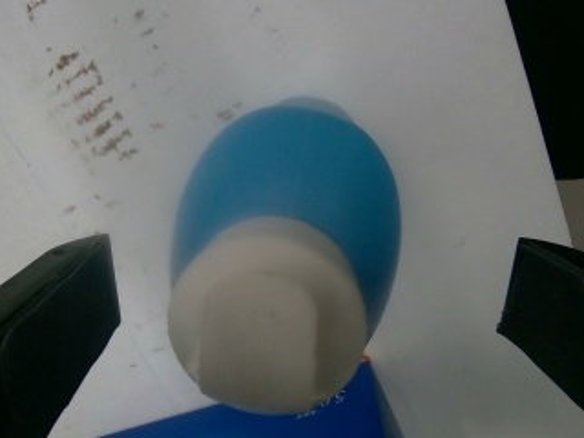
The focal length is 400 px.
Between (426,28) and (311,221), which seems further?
(426,28)

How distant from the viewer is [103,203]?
0.26 meters

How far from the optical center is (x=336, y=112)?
0.23 meters

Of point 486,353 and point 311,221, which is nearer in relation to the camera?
point 311,221

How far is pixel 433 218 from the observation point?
0.25 metres

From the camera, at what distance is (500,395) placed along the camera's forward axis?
0.915 ft

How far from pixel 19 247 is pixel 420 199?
0.904 ft

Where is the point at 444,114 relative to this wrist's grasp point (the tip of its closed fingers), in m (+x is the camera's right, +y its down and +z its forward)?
(0.084, -0.067, 0.117)

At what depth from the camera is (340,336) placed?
0.202 ft

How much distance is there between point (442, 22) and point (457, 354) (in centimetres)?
20.7

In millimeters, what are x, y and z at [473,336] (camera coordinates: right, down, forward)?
(119, 78, 268)

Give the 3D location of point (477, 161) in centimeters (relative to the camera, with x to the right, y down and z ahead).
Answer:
(10.8, -3.4, 23.7)

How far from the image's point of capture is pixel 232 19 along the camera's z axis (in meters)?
0.22

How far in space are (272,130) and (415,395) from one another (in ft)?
0.85

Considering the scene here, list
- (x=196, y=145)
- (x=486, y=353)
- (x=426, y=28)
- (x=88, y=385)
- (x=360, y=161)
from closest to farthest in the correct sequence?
1. (x=360, y=161)
2. (x=426, y=28)
3. (x=196, y=145)
4. (x=486, y=353)
5. (x=88, y=385)

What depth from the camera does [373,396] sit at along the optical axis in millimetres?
247

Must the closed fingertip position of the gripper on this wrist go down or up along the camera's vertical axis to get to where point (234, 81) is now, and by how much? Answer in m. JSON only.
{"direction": "up", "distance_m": 0.089}

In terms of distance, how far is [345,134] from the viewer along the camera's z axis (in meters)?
0.09

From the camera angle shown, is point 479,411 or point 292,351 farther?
point 479,411

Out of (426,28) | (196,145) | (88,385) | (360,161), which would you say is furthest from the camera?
(88,385)

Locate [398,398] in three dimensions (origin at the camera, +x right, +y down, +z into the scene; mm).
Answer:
(75, 127, 284)

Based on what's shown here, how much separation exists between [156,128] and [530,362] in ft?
0.94

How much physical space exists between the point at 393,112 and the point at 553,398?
0.733ft

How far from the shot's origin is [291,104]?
0.23 metres

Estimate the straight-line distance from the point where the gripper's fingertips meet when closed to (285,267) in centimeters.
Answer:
5.5

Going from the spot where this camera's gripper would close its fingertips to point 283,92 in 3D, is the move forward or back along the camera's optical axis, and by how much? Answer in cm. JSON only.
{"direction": "forward", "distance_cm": 11.8}

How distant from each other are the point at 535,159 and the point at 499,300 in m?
0.09
